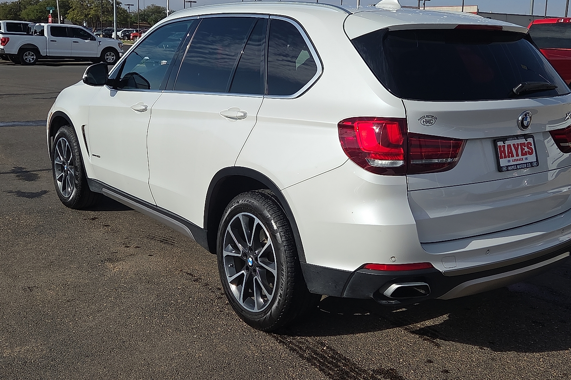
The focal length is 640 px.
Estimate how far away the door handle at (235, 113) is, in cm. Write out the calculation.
Endpoints: (219, 113), (247, 113)
Real size ≈ 14.4 cm
Size in the image = 247 - 219 = 28 px
Depth = focal length × real size / size in the image = 640 × 14.4 / 28 = 329.1 cm
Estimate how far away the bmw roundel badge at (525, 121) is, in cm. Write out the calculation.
Endpoints: (524, 111), (524, 129)
Real size ≈ 9.0 cm
Size in the image = 129 - 111 = 18 px
Depth = focal length × real size / size in the image = 640 × 9.0 / 18 = 320.0 cm
